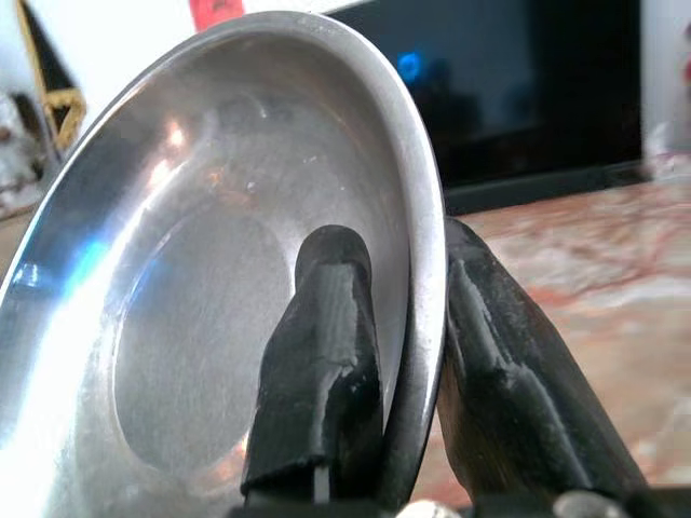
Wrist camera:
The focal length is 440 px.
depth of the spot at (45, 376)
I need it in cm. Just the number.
16.8
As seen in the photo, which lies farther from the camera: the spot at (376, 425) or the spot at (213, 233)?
spot at (213, 233)
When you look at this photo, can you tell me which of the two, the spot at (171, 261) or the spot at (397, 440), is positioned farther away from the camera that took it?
spot at (171, 261)
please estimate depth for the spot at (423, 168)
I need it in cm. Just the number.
7.7
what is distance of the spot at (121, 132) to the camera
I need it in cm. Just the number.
17.0
